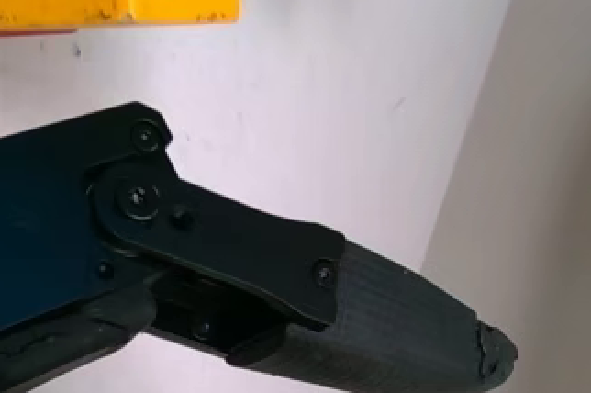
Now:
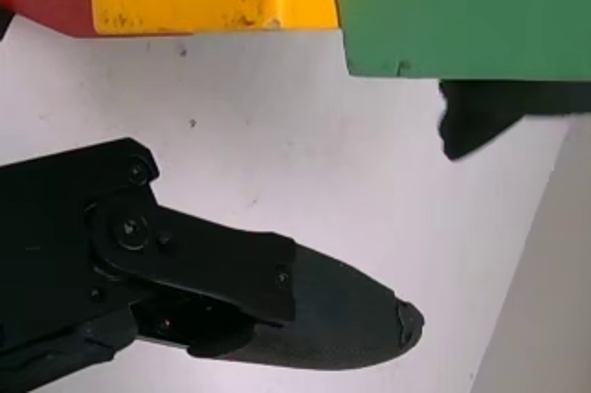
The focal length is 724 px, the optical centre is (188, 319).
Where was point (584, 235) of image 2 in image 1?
[488, 225]
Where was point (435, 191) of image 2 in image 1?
[338, 183]
